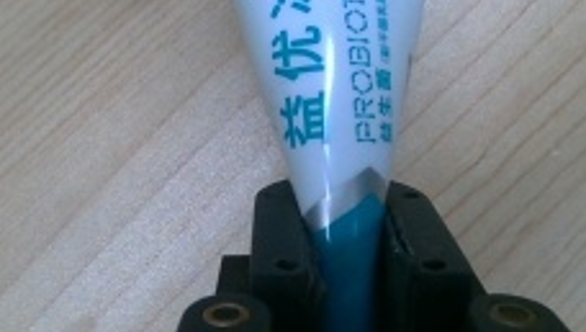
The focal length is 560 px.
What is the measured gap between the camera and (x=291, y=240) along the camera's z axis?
3.31 inches

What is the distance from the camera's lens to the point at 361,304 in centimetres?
8.7

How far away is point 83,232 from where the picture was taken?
0.131 m

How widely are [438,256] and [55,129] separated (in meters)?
0.097

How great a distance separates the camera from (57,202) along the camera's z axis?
0.431 feet

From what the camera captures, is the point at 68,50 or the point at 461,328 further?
the point at 68,50

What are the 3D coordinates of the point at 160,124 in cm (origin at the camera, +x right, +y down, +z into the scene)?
(-3.1, -1.0, 13.2)

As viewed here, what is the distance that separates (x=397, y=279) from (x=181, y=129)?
70mm

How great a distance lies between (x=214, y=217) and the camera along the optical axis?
0.130 m

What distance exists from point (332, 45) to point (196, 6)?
0.189 feet

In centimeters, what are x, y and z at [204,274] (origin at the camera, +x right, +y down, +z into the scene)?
(-2.1, 2.5, 12.9)

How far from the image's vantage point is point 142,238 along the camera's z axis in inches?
5.12

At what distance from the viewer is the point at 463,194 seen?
0.420 ft

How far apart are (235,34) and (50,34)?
0.045 m

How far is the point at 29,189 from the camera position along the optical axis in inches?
5.20

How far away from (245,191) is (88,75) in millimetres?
47

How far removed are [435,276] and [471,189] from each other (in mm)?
59

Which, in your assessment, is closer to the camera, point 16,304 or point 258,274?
point 258,274

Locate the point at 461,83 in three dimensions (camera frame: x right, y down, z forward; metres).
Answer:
(0.039, -0.019, 0.130)

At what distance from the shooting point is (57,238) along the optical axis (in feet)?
0.429
